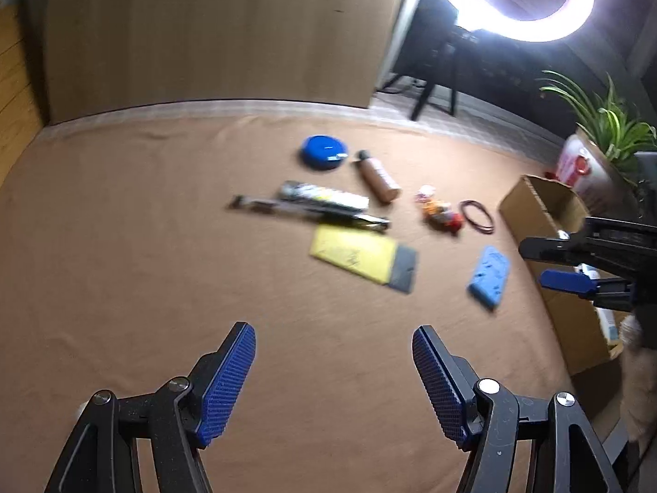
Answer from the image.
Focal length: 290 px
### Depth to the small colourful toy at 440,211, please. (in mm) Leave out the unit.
289

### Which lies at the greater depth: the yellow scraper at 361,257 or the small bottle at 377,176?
small bottle

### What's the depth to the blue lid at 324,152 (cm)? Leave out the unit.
30.5

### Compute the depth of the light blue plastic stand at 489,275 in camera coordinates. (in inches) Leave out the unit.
10.5

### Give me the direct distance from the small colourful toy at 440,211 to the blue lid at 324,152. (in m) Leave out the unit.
0.142

